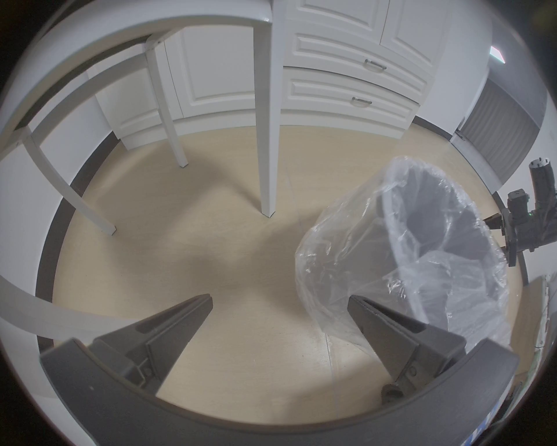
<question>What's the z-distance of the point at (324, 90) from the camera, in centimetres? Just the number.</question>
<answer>48.8</answer>
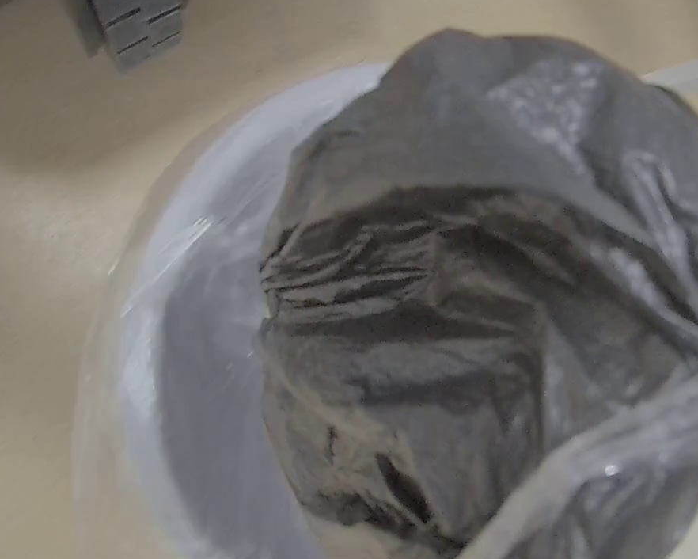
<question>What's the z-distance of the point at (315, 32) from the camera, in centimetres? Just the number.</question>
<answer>36.9</answer>
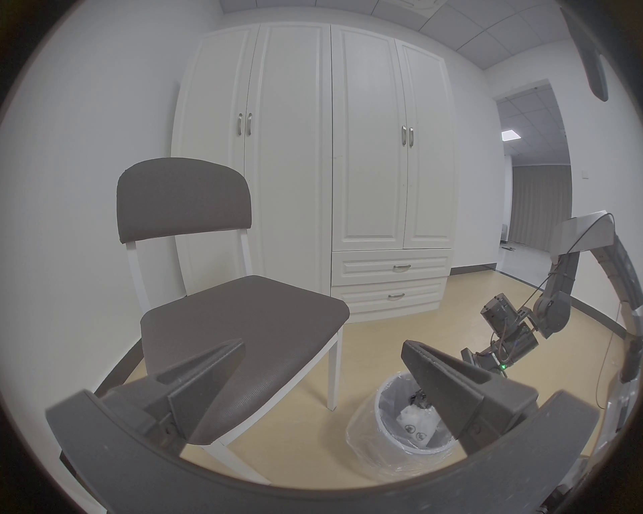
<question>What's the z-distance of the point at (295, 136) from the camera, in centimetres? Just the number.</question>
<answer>67.5</answer>
